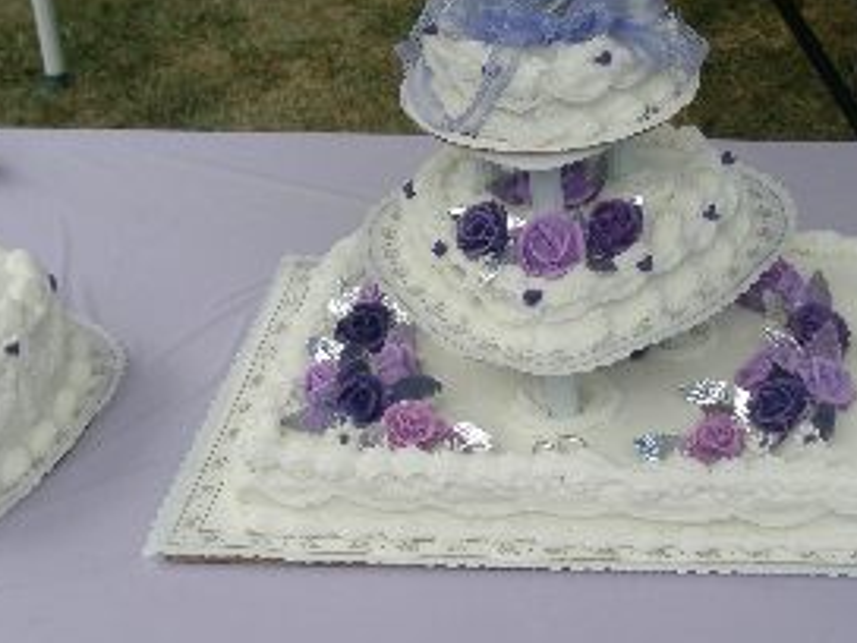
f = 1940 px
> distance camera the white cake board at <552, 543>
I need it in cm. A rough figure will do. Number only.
116
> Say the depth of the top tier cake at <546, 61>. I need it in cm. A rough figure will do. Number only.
109
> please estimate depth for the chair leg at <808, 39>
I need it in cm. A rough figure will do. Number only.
210
